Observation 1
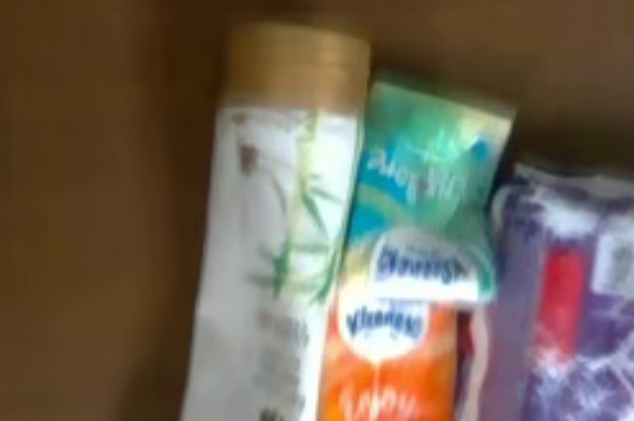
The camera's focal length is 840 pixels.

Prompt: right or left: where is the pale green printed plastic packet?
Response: right

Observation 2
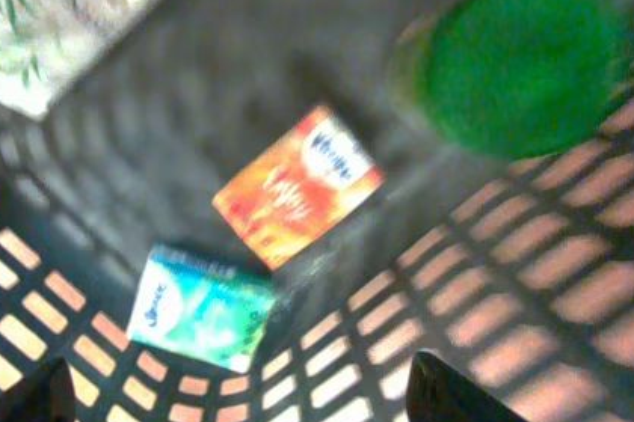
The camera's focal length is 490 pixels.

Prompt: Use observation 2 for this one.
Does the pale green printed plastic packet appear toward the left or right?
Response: left

